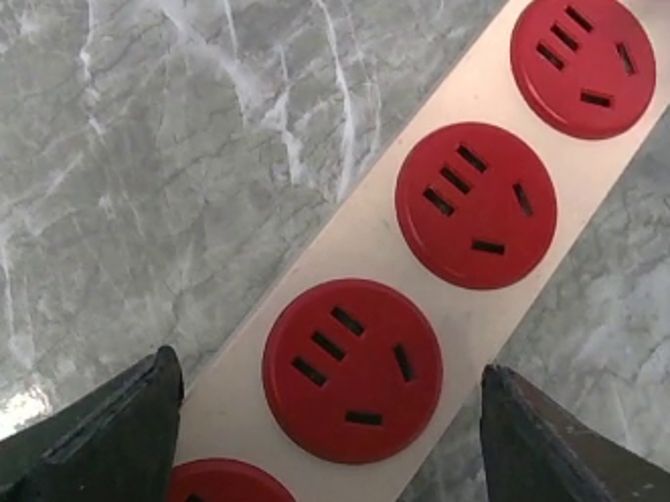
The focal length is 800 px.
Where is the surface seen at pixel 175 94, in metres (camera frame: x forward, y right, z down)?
(0.192, -0.038, -0.037)

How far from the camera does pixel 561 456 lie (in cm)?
9.6

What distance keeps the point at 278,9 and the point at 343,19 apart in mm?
17

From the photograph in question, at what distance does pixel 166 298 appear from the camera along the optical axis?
0.598ft

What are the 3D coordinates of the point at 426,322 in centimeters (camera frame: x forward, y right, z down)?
(16.3, 1.9, 1.5)

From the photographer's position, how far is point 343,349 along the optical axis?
15.8cm

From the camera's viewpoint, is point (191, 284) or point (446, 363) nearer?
point (446, 363)

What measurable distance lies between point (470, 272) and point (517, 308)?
1.4cm

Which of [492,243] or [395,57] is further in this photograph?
[395,57]

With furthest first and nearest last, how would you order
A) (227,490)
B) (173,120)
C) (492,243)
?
(173,120), (492,243), (227,490)

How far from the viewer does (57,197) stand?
0.594 ft

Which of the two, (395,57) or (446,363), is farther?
(395,57)

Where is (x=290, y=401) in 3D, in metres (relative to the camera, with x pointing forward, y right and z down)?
(0.153, -0.009, 0.029)

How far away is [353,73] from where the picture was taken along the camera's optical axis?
0.664 feet

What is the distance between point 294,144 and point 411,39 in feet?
0.14

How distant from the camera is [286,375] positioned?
15.4 centimetres

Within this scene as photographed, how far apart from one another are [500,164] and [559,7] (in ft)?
0.14

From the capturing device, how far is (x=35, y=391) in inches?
6.79

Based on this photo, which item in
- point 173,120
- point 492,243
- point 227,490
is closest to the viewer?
point 227,490

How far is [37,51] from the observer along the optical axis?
186mm

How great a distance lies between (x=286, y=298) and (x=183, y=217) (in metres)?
0.04

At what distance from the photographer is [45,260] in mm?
178

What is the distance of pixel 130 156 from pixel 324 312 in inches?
2.50
